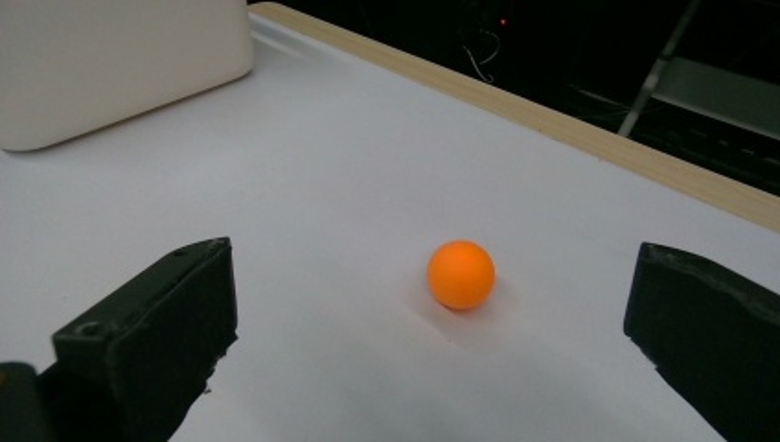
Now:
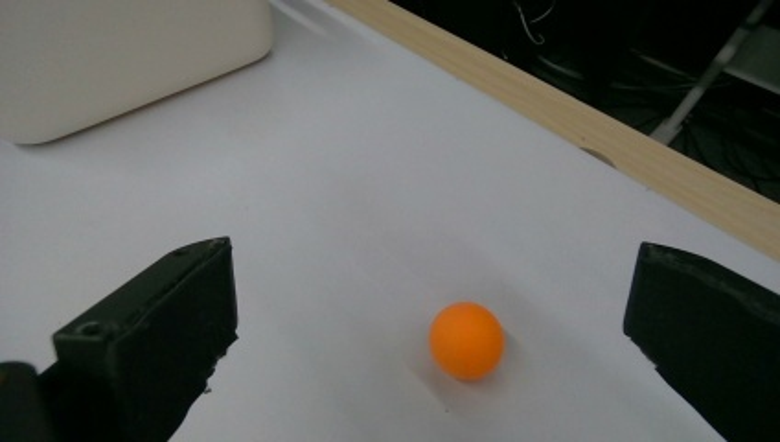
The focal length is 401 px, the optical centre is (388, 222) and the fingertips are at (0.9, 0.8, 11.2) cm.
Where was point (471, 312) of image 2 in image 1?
[464, 245]
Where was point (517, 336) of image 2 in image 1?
[506, 276]
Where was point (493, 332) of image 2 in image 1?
[487, 264]
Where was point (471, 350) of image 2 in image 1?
[467, 274]
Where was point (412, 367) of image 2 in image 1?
[411, 305]
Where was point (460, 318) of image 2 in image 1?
[454, 250]
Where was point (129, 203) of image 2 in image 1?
[127, 196]
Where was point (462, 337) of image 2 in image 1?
[458, 264]
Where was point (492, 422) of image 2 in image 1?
[491, 344]
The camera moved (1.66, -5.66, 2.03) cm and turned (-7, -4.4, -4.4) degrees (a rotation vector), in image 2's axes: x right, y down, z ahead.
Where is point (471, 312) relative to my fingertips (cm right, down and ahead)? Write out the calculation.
In image 1: (464, 245)
Lens distortion: small
Corrected for the turn = (464, 245) rotated by (7, 4.4, 4.4) degrees = (496, 203)
Shift in y = 203 - 312 = -109 px
Pixels from centre = 203 - 222 = -19 px
Depth = (focal length * move down - pixels from centre * move ahead) / shift = (401 * (-5.66) - (-19) * 2.03) / (-109) = (-2269.66 - (-38.57)) / (-109) = -2231.09 / (-109) = 20.5 cm
Right of the camera = (x - centre x) * depth / focal length = (471 - 388) * 20.5 / 401 = 4.2 cm
Down from the camera = (y - centre y) * depth / focal length = (312 - 222) * 20.5 / 401 = 4.6 cm
From the fingertips = (right, down, depth) - fingertips = (4.2, 4.6, 20.5) - (0.9, 0.8, 11.2) = (3.3, 3.8, 9.3) cm
If I closed now, would that point be between the fingertips? no
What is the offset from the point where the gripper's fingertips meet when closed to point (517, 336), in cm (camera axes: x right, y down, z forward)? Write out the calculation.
In image 1: (506, 276)
Lens distortion: small
Corrected for the turn = (506, 276) rotated by (7, 4.4, 4.4) degrees = (536, 238)
Shift in y = 238 - 336 = -98 px
Pixels from centre = 238 - 222 = 16 px
Depth = (focal length * move down - pixels from centre * move ahead) / shift = (401 * (-5.66) - 16 * 2.03) / (-98) = (-2269.66 - 32.48) / (-98) = -2302.14 / (-98) = 23.5 cm
Right of the camera = (x - centre x) * depth / focal length = (517 - 388) * 23.5 / 401 = 7.6 cm
Down from the camera = (y - centre y) * depth / focal length = (336 - 222) * 23.5 / 401 = 6.7 cm
From the fingertips = (right, down, depth) - fingertips = (7.6, 6.7, 23.5) - (0.9, 0.8, 11.2) = (6.7, 5.9, 12.3) cm
If I closed now, would that point be between the fingertips? no
